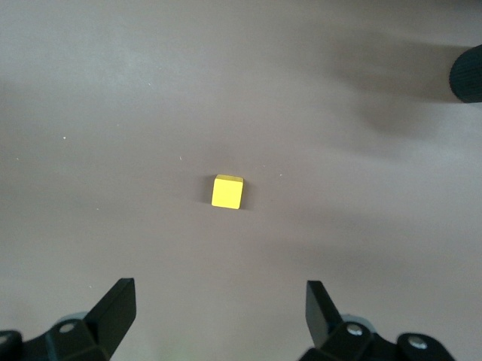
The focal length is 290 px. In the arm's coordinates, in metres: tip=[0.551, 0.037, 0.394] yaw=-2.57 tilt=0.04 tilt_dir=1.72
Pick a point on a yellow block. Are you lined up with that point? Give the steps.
Yellow block: at (228, 186)
Where the gripper would land: (238, 185)
Gap right in the picture ≈ -0.016 m
Gap up in the picture ≈ -0.001 m
Picture right, in the arm's axes = (cos(yaw), sin(yaw)) = (cos(-2.57), sin(-2.57)) = (-0.841, -0.541)
Picture up, in the arm's axes = (-sin(yaw), cos(yaw)) = (0.541, -0.841)
Move = gap right × picture right + gap up × picture up = -0.016 × (-0.841, -0.541) + (-0.001) × (0.541, -0.841) = (0.013, 0.009) m
New position = tip + move = (0.551, 0.037) + (0.013, 0.009) = (0.564, 0.046) m
Distance to move = √(0.013² + 0.009²) = 0.016 m
Lined up (within 0.02 m)? 0.016 < 0.02, so yes
